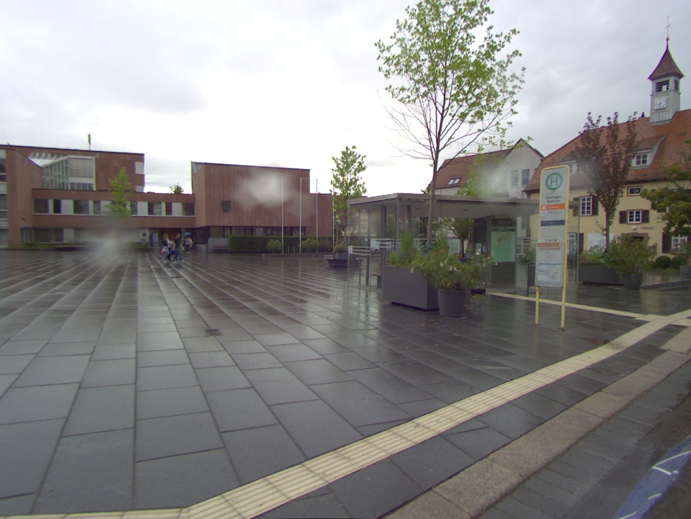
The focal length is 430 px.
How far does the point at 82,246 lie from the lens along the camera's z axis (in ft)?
133

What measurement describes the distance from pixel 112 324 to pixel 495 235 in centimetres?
1225

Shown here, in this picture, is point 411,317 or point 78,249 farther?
point 78,249

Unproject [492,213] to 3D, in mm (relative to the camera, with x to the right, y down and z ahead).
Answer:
(5026, -1522, 14979)

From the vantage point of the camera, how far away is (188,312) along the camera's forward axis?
26.9 ft

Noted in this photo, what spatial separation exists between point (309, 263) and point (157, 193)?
868 inches

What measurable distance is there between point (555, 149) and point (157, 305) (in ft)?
142

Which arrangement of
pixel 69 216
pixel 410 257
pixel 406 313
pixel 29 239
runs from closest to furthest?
pixel 406 313 → pixel 410 257 → pixel 29 239 → pixel 69 216

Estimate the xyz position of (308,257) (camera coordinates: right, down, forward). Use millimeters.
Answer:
(-3466, -140, 39677)

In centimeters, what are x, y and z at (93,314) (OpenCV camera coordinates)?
(-462, 97, 763)

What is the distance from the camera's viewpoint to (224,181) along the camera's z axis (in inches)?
1848

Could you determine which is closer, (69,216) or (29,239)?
(29,239)

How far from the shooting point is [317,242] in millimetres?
46761

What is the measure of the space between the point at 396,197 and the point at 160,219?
1860 inches

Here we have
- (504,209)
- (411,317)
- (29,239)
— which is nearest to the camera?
(411,317)

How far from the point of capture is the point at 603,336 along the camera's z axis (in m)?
7.60

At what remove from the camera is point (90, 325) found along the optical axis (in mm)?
6795

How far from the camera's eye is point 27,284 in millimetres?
11514

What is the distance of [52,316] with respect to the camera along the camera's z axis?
718cm

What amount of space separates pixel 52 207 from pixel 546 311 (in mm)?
53947

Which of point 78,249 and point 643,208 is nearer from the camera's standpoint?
point 643,208

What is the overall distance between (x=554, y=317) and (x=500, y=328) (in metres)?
1.74

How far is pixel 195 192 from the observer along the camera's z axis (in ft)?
174
